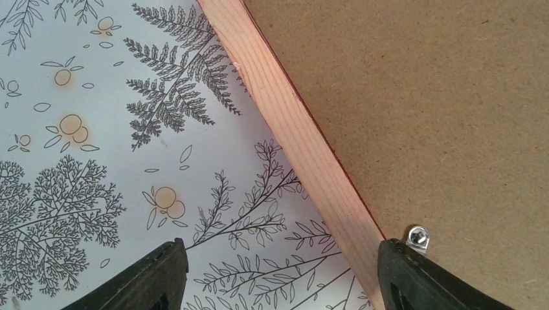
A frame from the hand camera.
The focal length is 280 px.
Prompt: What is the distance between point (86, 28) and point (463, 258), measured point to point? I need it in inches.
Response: 7.8 inches

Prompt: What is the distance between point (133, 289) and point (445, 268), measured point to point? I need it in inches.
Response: 4.3 inches

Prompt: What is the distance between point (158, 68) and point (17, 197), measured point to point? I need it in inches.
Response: 3.6 inches

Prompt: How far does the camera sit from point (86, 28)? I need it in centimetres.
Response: 13.8 centimetres

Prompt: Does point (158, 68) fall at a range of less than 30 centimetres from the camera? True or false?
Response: true

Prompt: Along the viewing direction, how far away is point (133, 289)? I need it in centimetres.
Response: 6.3 centimetres

